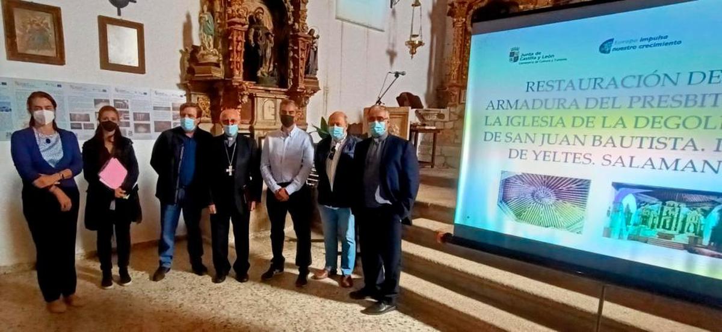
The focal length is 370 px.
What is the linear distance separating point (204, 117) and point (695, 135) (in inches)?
140

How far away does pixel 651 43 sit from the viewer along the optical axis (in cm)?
104

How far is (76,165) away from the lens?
219 cm

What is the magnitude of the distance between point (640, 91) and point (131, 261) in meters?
3.52

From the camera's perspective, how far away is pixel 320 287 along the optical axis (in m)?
2.73

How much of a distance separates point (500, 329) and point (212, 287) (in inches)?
76.8

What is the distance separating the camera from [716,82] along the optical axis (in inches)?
37.1

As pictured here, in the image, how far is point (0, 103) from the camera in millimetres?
2559

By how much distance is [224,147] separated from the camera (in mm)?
2582

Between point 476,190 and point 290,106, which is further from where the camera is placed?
point 290,106

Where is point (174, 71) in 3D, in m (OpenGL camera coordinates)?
(-1.70, 0.86, -3.35)

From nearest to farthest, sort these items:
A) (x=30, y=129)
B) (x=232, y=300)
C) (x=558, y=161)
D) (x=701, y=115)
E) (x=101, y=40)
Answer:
(x=701, y=115) < (x=558, y=161) < (x=30, y=129) < (x=232, y=300) < (x=101, y=40)

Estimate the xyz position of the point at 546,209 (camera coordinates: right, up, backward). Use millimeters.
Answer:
(651, -153, -1290)

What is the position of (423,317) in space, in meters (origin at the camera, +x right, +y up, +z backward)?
(0.41, -0.98, -2.39)

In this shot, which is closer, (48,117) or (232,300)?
(48,117)

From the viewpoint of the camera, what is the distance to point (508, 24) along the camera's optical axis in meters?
1.32

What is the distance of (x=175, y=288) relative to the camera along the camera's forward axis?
2.62 metres

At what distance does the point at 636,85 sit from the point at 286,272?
8.58ft

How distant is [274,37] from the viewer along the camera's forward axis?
4195 millimetres

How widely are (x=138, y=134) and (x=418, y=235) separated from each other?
2589 millimetres

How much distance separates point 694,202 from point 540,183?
0.40 meters

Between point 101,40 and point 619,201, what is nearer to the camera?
point 619,201

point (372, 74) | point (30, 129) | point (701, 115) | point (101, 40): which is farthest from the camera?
point (372, 74)
